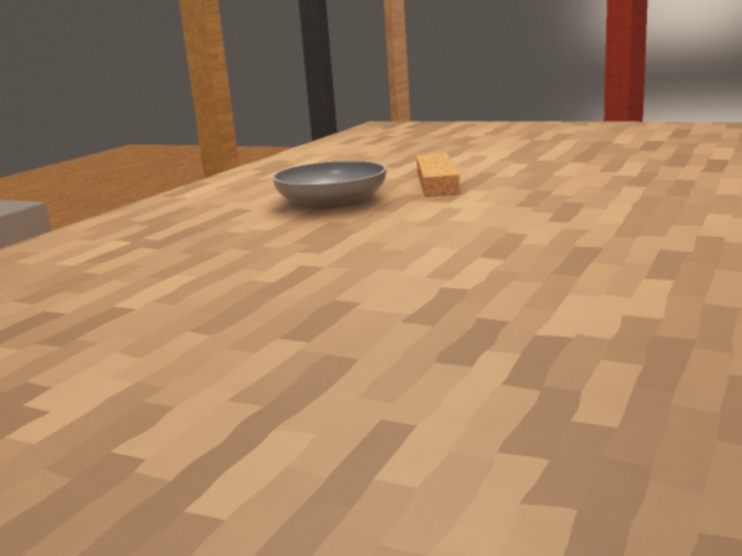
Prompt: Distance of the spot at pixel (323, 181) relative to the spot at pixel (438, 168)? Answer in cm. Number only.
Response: 12

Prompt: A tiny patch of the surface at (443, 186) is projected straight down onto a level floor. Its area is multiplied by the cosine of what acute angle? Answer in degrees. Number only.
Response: 90

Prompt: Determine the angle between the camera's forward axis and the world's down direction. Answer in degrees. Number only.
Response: 72

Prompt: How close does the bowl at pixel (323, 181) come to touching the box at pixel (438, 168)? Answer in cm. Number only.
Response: 4

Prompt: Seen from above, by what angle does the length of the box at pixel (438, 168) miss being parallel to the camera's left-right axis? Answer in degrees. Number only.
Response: 90

